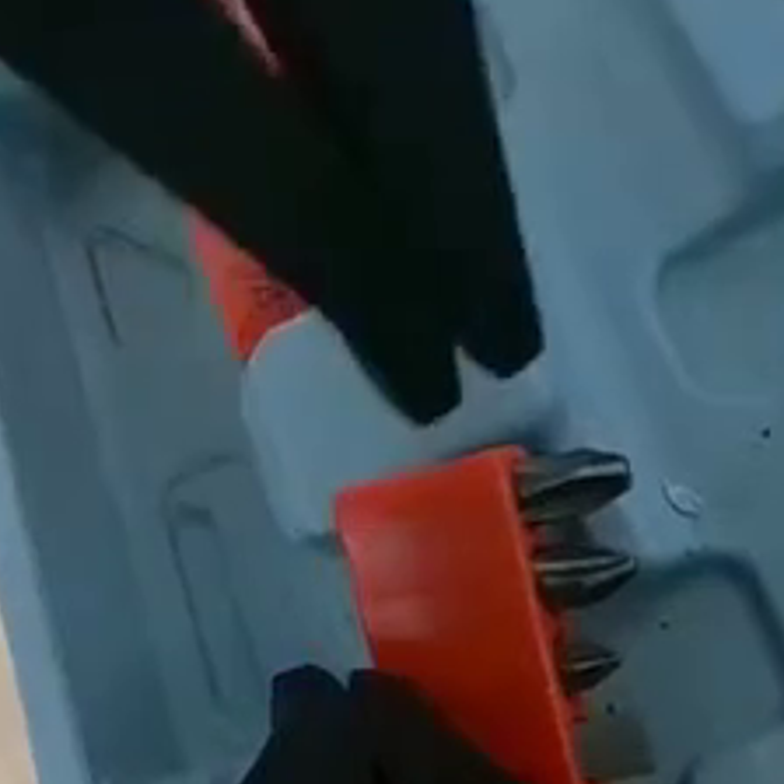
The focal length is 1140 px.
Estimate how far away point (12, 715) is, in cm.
13.8
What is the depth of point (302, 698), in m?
0.105
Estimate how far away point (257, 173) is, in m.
0.065
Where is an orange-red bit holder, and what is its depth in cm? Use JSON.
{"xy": [463, 631], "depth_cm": 9.4}
